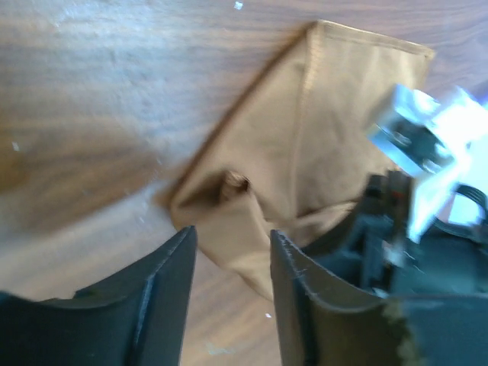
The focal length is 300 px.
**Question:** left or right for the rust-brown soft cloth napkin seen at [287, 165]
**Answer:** Right

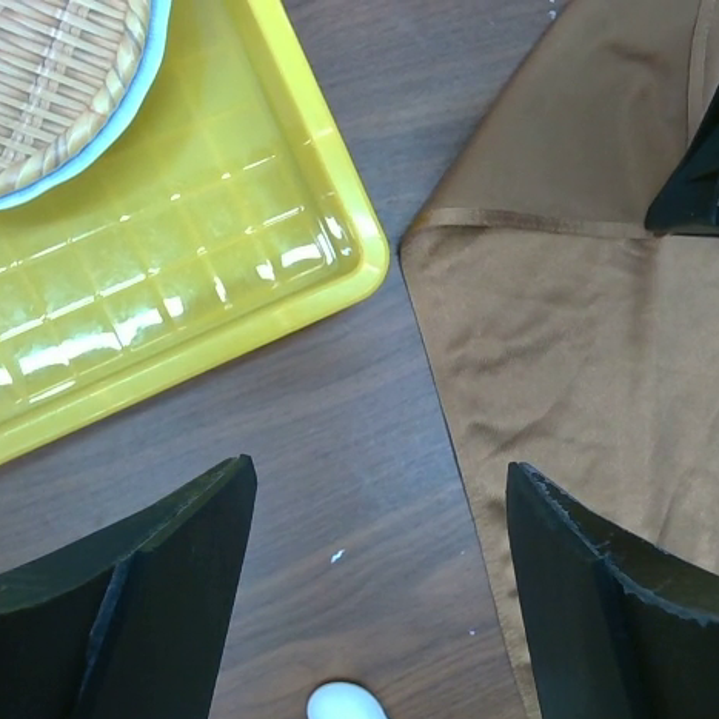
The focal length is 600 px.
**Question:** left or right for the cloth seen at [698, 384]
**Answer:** Right

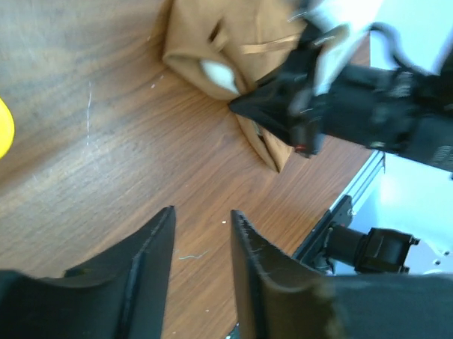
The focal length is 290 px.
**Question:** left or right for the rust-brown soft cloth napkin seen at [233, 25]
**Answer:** Right

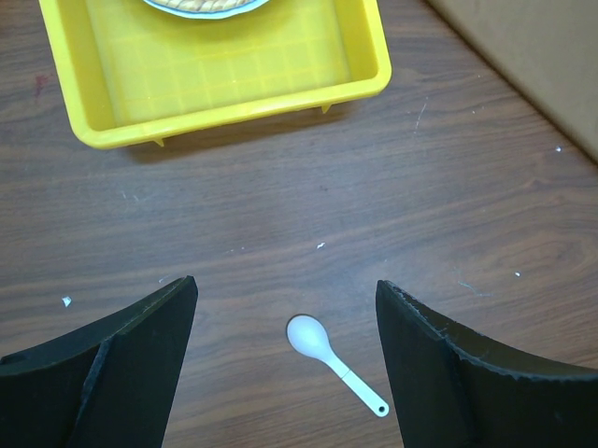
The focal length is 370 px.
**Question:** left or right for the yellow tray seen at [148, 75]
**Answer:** Left

